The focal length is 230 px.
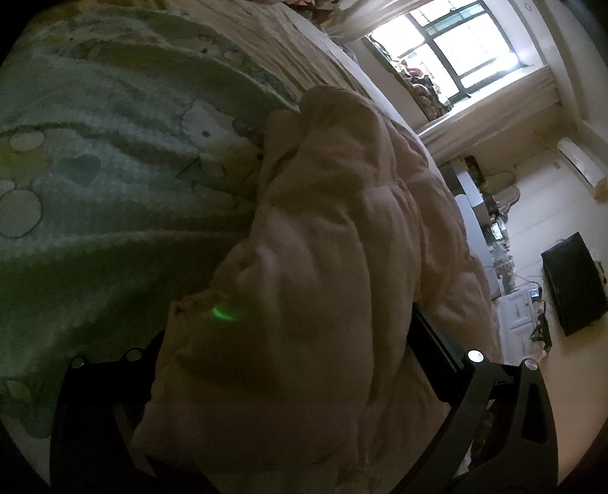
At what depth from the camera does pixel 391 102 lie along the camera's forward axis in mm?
2070

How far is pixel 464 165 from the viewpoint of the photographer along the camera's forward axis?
2.082 m

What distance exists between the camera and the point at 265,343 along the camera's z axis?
6.2 cm

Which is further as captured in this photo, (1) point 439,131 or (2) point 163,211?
(1) point 439,131

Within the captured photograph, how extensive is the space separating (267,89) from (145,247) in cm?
20.2

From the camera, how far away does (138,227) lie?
9.1 cm

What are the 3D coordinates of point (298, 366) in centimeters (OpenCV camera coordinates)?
(-0.1, 3.7, 6.2)

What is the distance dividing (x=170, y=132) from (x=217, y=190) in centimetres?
5.9

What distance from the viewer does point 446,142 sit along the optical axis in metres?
2.081

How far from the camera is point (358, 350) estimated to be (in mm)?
71

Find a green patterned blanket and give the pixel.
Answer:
(95, 189)

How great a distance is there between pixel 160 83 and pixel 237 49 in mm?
152

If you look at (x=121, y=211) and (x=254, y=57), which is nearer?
(x=121, y=211)

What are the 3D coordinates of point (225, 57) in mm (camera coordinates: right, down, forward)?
(-88, -209, 193)

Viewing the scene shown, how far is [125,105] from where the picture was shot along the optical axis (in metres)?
0.109

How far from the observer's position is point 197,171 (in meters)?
0.134

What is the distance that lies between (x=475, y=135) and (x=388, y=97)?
1.096 meters
